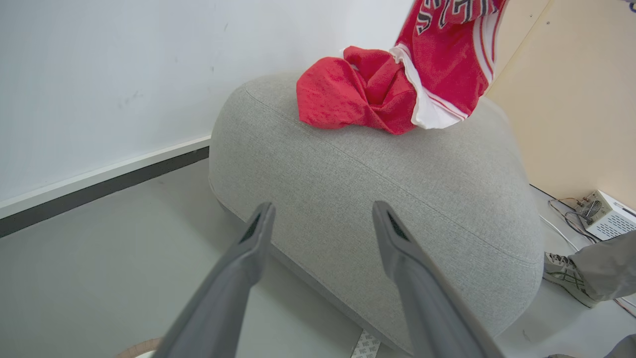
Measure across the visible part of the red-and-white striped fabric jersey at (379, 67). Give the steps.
Physical span ≈ 23.1 cm
Opposite edges: (310, 67), (493, 67)
Apparent span = 493 − 310 = 183 px
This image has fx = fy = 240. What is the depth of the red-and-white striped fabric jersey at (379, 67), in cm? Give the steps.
Depth = focal length × physical span / apparent span = 240 × 23.1 / 183 = 30.3 cm
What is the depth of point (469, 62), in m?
0.298
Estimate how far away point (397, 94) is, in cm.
31.6
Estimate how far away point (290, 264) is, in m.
0.449
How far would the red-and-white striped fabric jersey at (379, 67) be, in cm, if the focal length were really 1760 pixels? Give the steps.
Depth = focal length × physical span / apparent span = 1760 × 23.1 / 183 = 222.2 cm
